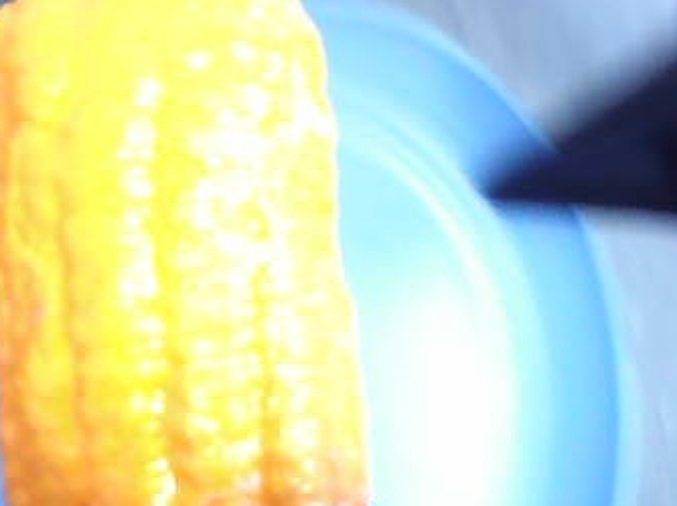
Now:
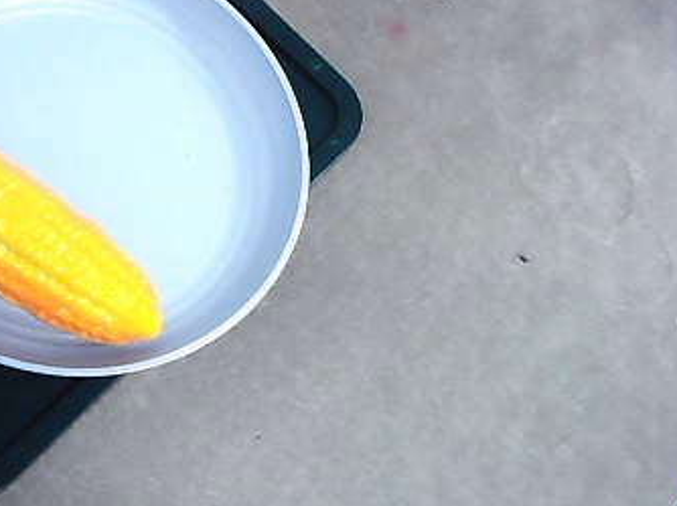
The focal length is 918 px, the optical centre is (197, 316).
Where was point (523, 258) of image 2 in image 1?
hidden
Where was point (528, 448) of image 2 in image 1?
out of view
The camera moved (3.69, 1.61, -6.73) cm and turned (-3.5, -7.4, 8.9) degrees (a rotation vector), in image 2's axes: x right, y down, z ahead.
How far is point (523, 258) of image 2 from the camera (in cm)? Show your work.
Same point in image 1: hidden, so can't triangulate
Estimated depth ≈ 45.9 cm
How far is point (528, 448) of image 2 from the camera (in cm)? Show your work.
Same point in image 1: out of view, so can't triangulate
Estimated depth ≈ 42.6 cm
